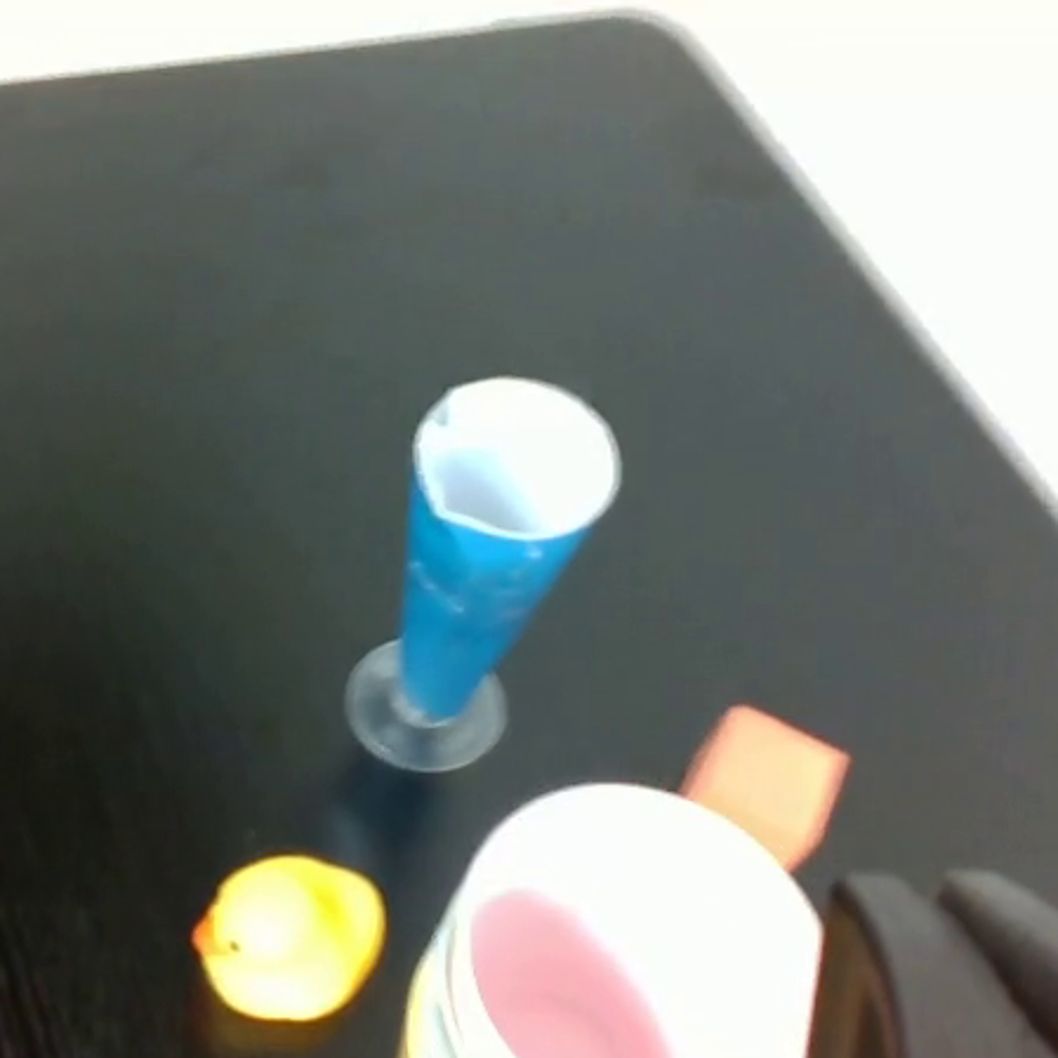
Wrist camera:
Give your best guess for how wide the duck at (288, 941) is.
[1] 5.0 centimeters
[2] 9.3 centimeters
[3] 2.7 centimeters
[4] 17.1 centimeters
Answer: 1
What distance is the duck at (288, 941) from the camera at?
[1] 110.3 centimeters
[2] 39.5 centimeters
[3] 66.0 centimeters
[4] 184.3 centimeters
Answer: 2
